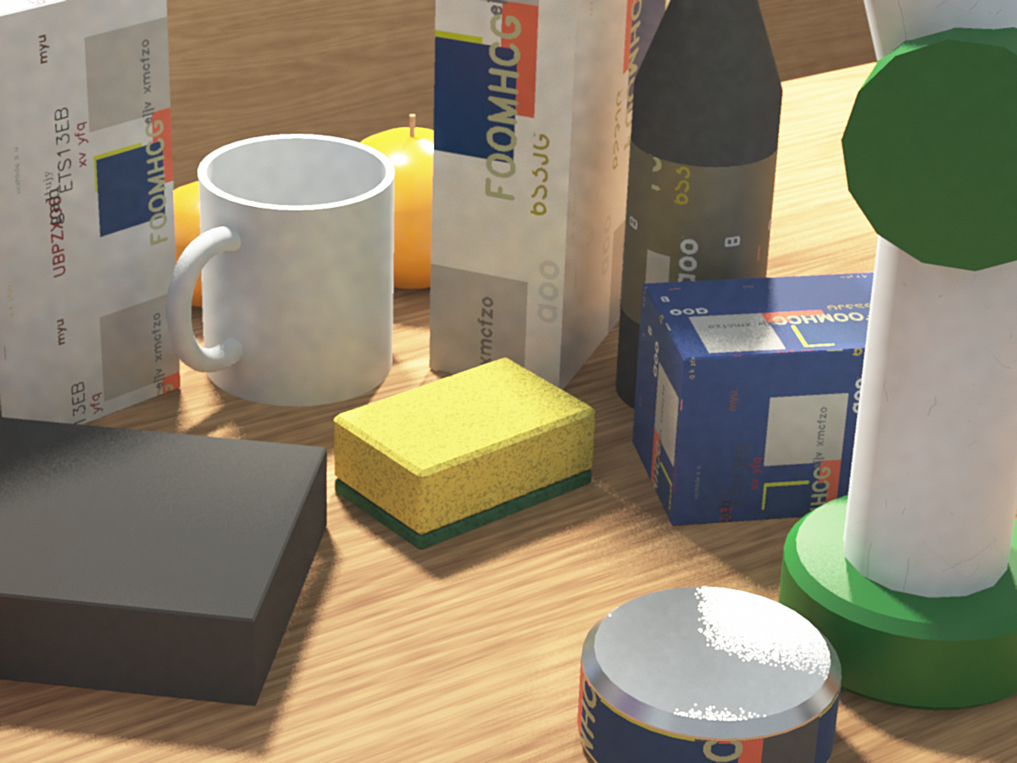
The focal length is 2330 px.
60cm — is the mug @ x=290, y=271 closer than that to the camera? Answer in JSON.
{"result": false}
200cm — is the sponge @ x=463, y=452 closer than that to the camera? Answer in JSON.
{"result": true}
34cm — is the can @ x=707, y=682 closer than that to the camera? Answer in JSON.
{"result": false}
110cm — is pixel x=857, y=36 closer than that to the camera? Answer in JSON.
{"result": false}
40cm — is pixel x=58, y=629 closer than that to the camera? Answer in JSON.
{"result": false}
